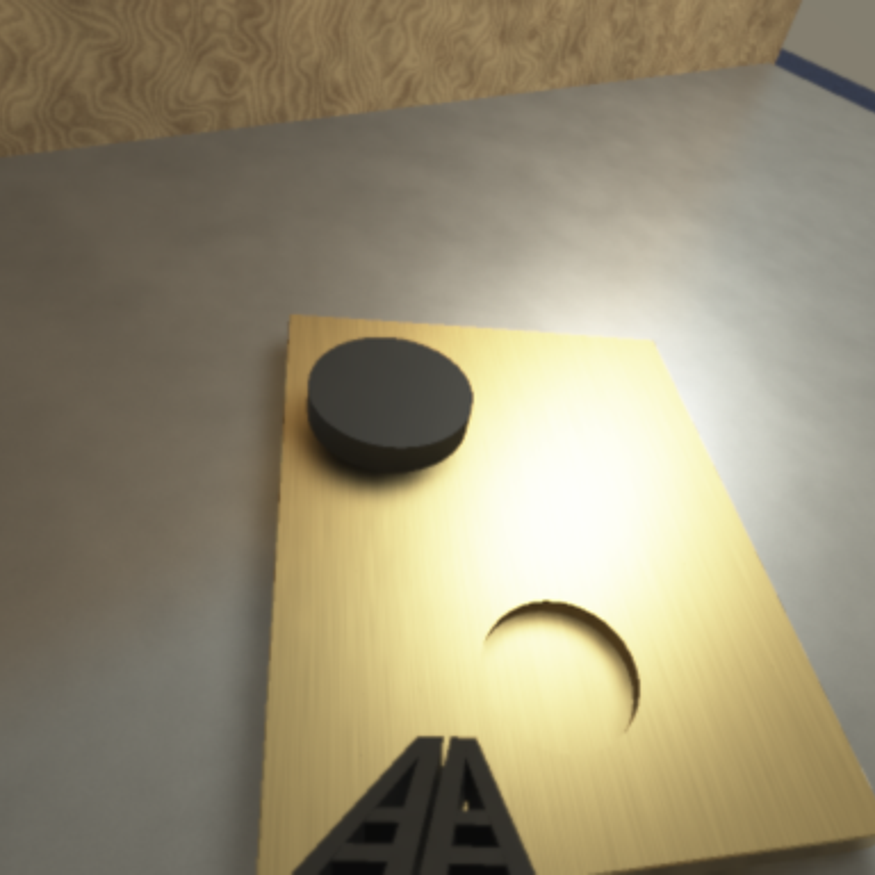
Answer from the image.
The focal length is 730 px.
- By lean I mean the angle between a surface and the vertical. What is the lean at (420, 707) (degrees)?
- 90°
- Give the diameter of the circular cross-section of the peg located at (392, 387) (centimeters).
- 5.5 cm
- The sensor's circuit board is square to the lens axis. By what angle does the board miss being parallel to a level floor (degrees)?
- 46°
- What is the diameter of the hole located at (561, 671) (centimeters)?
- 4.4 cm
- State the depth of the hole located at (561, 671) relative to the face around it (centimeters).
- 0.6 cm
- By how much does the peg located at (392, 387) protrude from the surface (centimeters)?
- 1.2 cm
